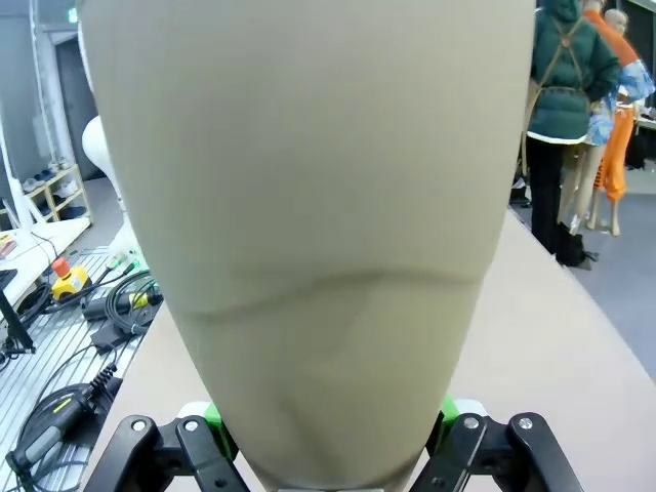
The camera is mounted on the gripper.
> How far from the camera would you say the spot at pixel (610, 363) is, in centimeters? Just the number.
33.0
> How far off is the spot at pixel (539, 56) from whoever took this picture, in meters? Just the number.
1.306
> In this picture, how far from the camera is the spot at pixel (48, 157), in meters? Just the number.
2.715
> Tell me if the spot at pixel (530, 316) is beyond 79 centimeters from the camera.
no
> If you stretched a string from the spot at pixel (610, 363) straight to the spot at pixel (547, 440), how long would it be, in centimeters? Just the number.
37.0
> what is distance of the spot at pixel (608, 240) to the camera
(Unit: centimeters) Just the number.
211.8
